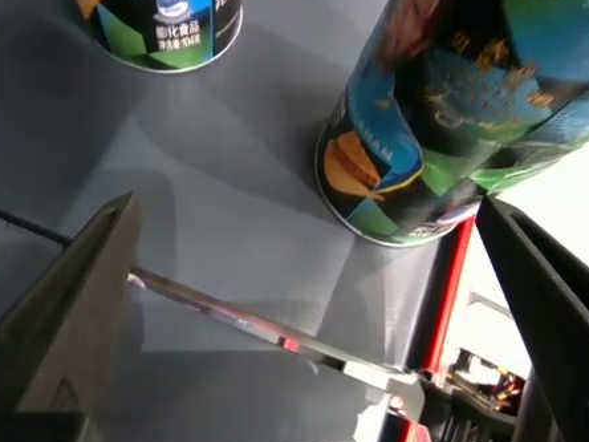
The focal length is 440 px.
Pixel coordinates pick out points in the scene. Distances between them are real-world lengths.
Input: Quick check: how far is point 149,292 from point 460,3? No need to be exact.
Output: ~13 cm
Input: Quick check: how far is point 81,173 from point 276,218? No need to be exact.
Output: ~8 cm
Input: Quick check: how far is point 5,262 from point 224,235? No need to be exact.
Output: ~8 cm
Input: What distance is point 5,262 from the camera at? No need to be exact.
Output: Somewhere near 15 cm.
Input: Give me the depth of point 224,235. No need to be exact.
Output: About 17 cm from the camera.
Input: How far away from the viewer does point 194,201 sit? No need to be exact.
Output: It's roughly 17 cm from the lens.
